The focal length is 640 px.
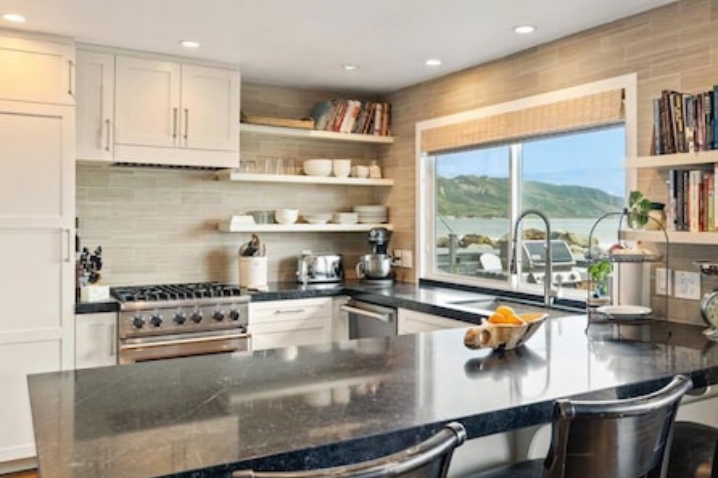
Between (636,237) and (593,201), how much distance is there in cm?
62

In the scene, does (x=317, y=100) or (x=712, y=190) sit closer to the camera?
(x=712, y=190)

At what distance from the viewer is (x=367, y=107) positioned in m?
4.83

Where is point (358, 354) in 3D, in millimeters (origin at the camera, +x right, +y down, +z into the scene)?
(-1, 377, 2091)

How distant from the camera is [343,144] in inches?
198

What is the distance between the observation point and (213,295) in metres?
3.91

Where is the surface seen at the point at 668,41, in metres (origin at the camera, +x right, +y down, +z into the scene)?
(1.42, -0.91, 2.85)

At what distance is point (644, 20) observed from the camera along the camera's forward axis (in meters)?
2.95

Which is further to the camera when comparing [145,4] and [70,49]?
[70,49]

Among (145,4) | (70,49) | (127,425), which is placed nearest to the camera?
(127,425)

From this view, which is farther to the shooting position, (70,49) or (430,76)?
(430,76)

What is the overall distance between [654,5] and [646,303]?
1382 millimetres

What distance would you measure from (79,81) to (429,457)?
11.1ft

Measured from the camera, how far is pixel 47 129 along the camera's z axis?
139 inches

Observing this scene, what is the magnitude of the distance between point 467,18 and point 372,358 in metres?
1.89

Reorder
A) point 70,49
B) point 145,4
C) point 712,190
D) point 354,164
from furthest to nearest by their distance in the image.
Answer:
point 354,164, point 70,49, point 145,4, point 712,190

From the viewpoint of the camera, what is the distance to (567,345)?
2305 mm

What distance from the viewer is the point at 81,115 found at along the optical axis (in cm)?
373

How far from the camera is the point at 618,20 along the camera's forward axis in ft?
10.1

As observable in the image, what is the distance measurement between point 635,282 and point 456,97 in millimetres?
1876

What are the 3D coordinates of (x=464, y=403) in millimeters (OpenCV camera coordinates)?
(257, 399, 1553)

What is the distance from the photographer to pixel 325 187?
16.4 feet

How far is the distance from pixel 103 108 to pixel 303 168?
147 centimetres
